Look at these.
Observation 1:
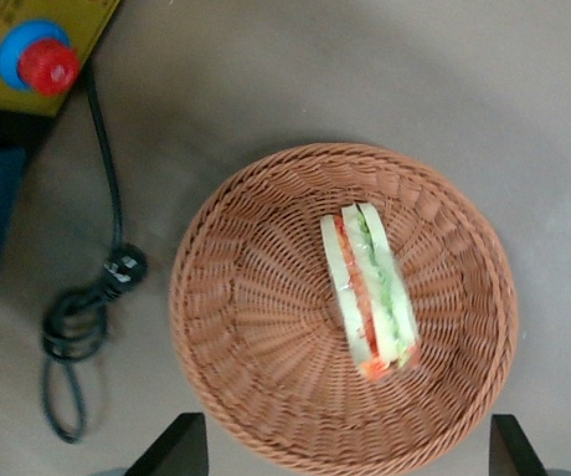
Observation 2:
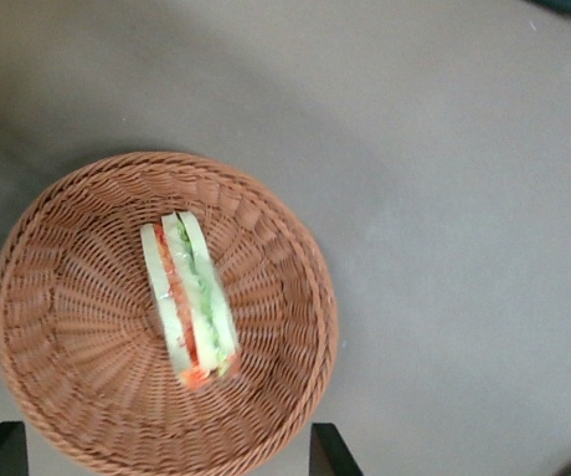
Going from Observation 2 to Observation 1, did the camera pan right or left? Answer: Left
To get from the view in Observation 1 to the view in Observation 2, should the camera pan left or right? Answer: Right
